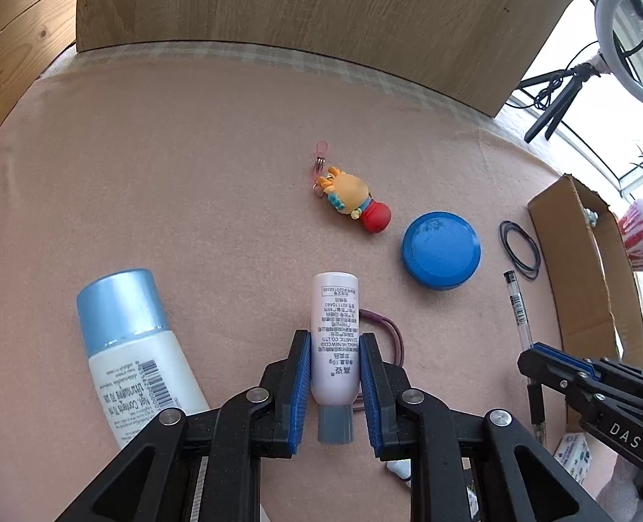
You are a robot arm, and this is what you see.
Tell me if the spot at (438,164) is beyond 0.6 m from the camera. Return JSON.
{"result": false}
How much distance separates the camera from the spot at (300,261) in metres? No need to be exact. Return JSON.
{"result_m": 0.16}
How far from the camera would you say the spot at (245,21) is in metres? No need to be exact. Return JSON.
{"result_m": 0.21}
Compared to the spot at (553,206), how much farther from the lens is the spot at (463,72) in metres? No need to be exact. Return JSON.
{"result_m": 0.05}
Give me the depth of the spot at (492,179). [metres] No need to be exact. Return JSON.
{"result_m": 0.25}
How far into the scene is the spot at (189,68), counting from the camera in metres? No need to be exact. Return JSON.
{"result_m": 0.20}
